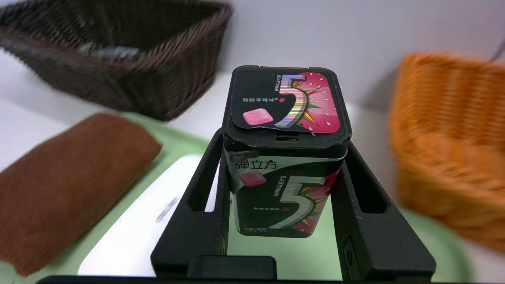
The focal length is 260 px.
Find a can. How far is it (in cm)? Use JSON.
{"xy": [286, 126], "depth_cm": 8.9}
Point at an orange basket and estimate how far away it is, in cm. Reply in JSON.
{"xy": [447, 111], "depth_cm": 28.5}
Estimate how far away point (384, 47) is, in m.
0.297
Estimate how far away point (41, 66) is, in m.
0.316
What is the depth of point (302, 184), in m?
0.102
